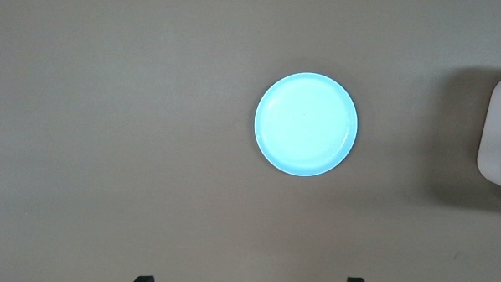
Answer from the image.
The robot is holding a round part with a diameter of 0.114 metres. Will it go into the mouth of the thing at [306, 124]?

yes

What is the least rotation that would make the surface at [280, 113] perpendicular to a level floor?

89 deg

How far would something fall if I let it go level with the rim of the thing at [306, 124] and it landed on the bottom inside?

0.012 metres

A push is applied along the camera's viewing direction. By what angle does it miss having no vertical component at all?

81 deg

